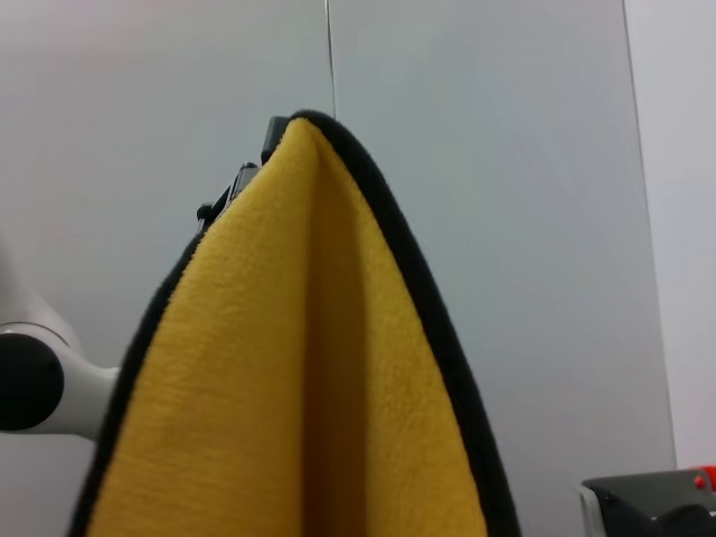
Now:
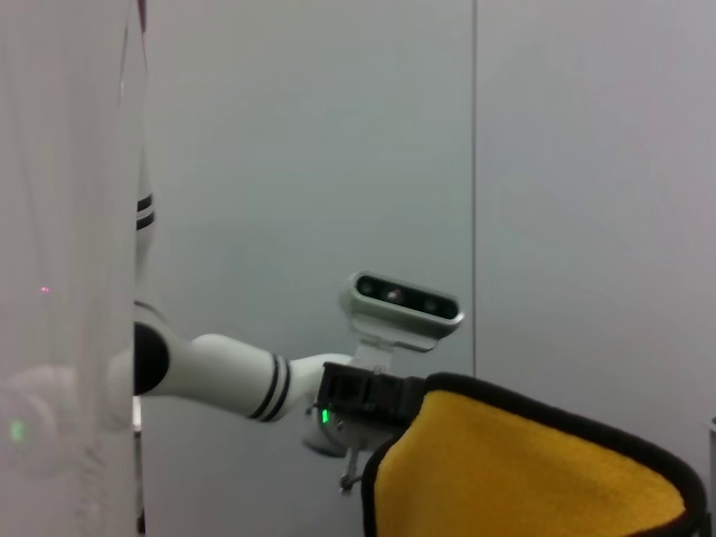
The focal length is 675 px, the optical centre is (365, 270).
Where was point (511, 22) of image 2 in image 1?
[368, 95]
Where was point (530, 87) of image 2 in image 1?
[392, 157]
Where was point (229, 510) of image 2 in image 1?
out of view
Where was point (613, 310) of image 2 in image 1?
[499, 385]
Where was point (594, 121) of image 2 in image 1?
[461, 189]
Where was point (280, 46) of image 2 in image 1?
[127, 120]
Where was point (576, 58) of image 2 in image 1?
[437, 128]
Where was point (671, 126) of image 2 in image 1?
[541, 193]
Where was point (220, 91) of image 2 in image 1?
[61, 165]
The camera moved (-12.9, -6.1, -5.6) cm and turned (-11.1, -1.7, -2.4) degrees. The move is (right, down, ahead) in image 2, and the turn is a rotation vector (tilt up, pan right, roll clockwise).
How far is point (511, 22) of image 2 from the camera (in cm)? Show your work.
Same point in image 1: (368, 95)
Lens distortion: small
With the camera's turn undone = (368, 95) rotated by (11.1, 1.7, 2.4) degrees = (400, -53)
Shift in x = 400 - 511 = -111 px
Pixels from centre = 400 - 365 = 35 px
Depth = (focal length × move right - pixels from centre × move ahead) / shift = (675 × (-12.9) - 35 × (-5.6)) / (-111) = (-8707.5 - (-196)) / (-111) = -8511.5 / (-111) = 76.7 cm
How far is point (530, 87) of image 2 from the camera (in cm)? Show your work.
Same point in image 1: (392, 157)
Lens distortion: small
With the camera's turn undone = (392, 157) rotated by (11.1, 1.7, 2.4) degrees = (422, 18)
Shift in x = 422 - 530 = -108 px
Pixels from centre = 422 - 365 = 57 px
Depth = (focal length × move right - pixels from centre × move ahead) / shift = (675 × (-12.9) - 57 × (-5.6)) / (-108) = (-8707.5 - (-319.2)) / (-108) = -8388.3 / (-108) = 77.7 cm
